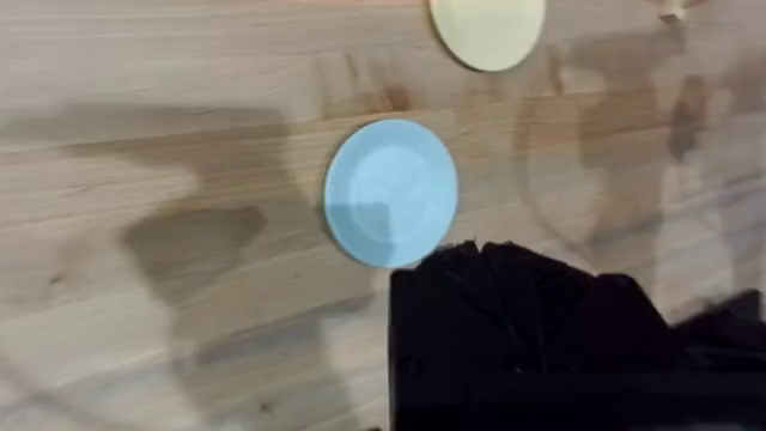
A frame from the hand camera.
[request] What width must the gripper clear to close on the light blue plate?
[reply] approximately 115mm
